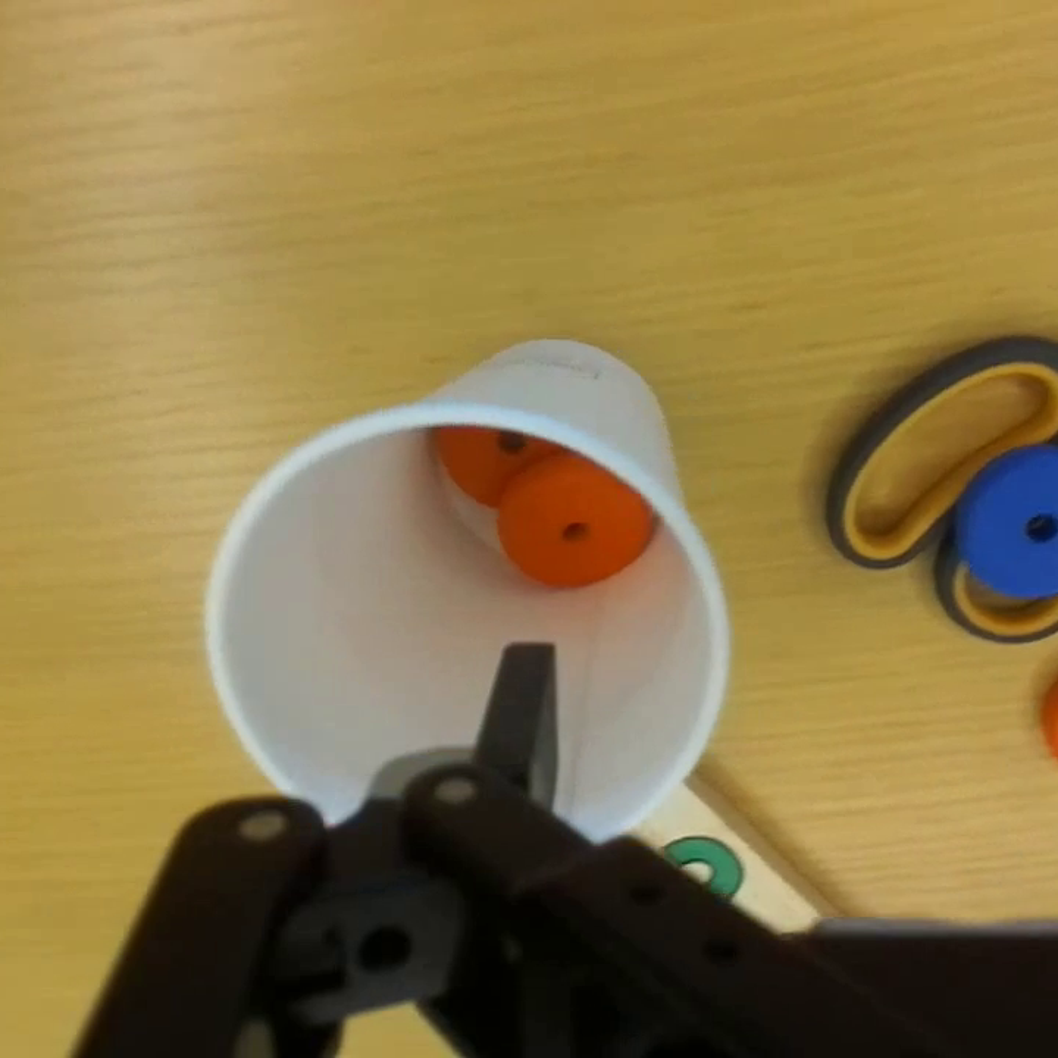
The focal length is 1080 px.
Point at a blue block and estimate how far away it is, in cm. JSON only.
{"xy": [1021, 512], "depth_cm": 25.1}
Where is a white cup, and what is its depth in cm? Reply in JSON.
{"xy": [363, 616], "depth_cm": 21.5}
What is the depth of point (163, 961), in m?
0.089
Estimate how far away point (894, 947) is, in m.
0.095
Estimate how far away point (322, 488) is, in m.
0.190
